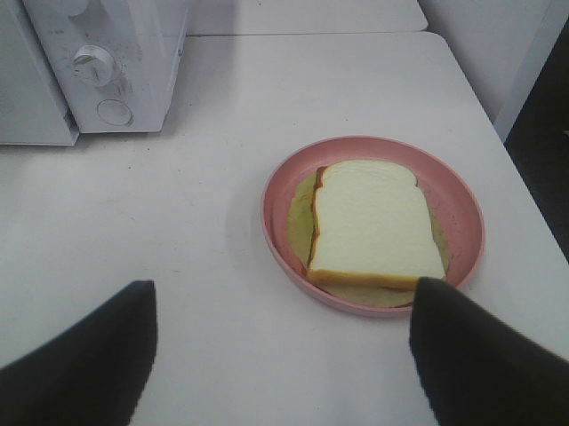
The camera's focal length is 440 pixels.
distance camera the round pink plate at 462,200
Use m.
0.440 meters from the camera.
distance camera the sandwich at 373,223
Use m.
0.384 meters from the camera.
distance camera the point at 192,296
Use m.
0.393 meters from the camera.
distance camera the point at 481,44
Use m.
0.618 meters from the camera.
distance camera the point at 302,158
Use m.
0.473 meters from the camera.
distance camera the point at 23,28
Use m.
0.419 meters from the camera.
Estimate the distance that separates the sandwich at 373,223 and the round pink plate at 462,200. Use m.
Roughly 0.115 meters.
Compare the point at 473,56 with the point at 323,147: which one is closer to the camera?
The point at 323,147, I think.
